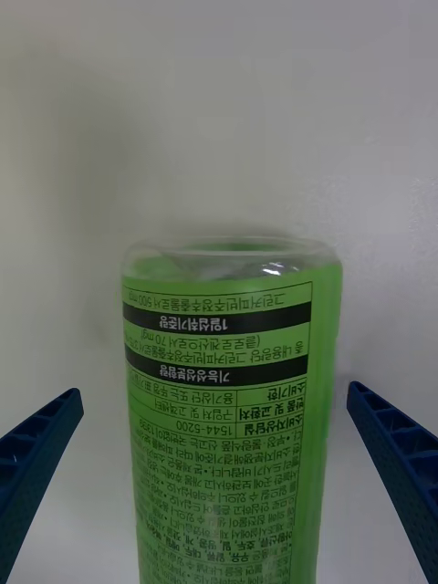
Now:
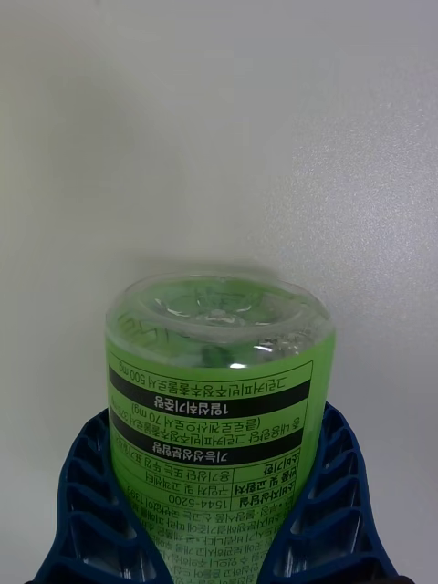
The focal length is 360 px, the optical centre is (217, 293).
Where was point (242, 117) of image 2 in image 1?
[281, 82]
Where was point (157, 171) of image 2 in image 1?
[195, 140]
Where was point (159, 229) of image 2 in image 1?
[197, 200]
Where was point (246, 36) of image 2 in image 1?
[285, 1]
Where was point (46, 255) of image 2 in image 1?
[84, 231]
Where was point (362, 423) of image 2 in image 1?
[409, 398]
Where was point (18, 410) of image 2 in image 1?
[53, 391]
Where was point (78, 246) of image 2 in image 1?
[115, 220]
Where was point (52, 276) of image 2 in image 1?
[89, 252]
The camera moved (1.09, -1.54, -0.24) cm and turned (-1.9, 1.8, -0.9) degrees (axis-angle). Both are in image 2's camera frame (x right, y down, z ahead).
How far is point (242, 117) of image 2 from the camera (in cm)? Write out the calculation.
In image 1: (281, 82)
Lens distortion: small
With the camera's turn undone = (281, 82) rotated by (1.9, -1.8, 0.9) degrees = (274, 68)
Parallax in y = 68 - 117 = -49 px
Pixels from centre = 68 - 293 = -225 px
Depth = (focal length × move down - pixels from centre × move ahead) / parallax = (360 × (-1.54) - (-225) × (-0.24)) / (-49) = (-554.4 - 54) / (-49) = -608.4 / (-49) = 12.4 cm
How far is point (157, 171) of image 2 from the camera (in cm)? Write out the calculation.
In image 1: (195, 140)
Lens distortion: small
With the camera's turn undone = (195, 140) rotated by (1.9, -1.8, 0.9) degrees = (186, 125)
Parallax in y = 125 - 171 = -46 px
Pixels from centre = 125 - 293 = -168 px
Depth = (focal length × move down - pixels from centre × move ahead) / parallax = (360 × (-1.54) - (-168) × (-0.24)) / (-46) = (-554.4 - 40.32) / (-46) = -594.72 / (-46) = 12.9 cm
